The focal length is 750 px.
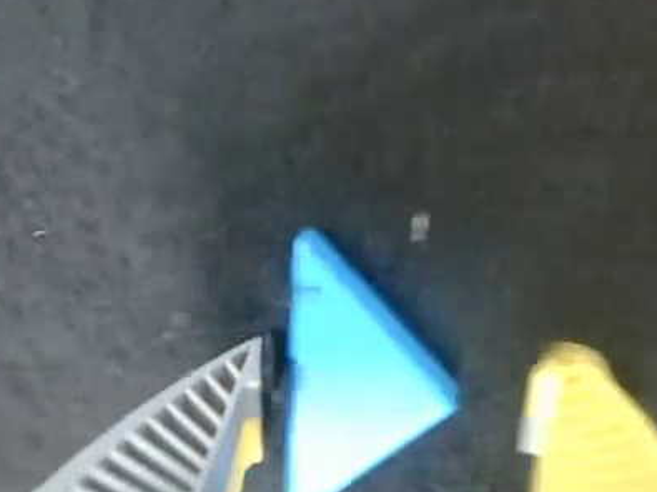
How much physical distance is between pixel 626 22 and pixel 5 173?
0.086 meters

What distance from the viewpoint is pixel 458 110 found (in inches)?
3.93

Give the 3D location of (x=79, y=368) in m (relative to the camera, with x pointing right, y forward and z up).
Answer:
(-0.039, 0.117, -0.019)

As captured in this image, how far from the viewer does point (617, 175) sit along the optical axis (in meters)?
0.101

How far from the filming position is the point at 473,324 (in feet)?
0.361

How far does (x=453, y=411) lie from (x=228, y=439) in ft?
0.113

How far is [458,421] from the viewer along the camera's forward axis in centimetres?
11.5

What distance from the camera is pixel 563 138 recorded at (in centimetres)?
10.0

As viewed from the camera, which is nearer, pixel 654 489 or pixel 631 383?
pixel 654 489

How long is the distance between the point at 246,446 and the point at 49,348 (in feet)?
0.115

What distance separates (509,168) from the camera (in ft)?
0.334

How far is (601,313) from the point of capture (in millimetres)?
108

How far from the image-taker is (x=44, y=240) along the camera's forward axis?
11.0 centimetres

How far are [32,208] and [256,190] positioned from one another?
33mm

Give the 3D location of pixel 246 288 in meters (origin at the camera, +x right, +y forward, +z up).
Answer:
(-0.012, 0.110, -0.006)

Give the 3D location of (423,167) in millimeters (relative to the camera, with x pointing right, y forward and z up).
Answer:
(13, 103, 11)

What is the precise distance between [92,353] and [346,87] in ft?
0.185

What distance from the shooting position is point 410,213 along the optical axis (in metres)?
0.105

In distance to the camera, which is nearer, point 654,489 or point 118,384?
point 654,489

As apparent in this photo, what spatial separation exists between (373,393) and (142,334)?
0.118ft
